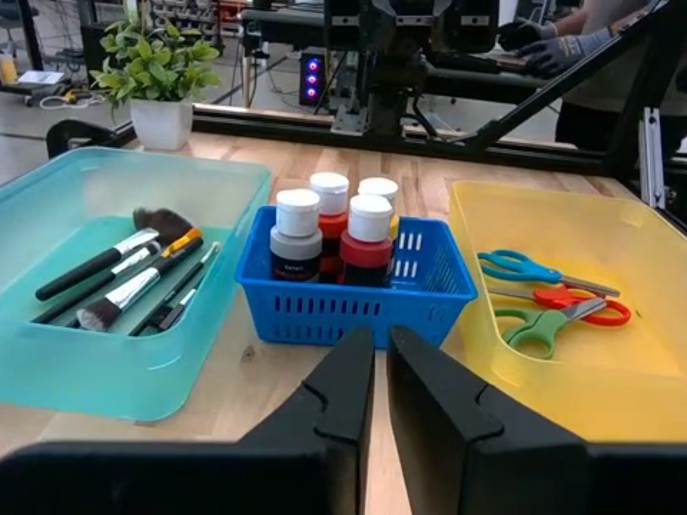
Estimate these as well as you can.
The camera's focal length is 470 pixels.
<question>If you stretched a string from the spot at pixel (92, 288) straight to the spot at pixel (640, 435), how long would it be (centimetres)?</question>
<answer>Around 37.4 cm, point to point.</answer>
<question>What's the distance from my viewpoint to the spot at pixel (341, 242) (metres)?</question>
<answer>0.299 m, roughly.</answer>
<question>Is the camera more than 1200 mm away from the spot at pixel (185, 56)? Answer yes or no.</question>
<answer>No.</answer>
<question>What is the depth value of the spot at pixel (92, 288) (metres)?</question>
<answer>Depth: 0.347 m.</answer>
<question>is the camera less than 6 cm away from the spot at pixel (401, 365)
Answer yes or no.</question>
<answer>No.</answer>
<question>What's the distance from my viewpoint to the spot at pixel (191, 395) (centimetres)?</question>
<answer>The depth is 27.4 cm.</answer>
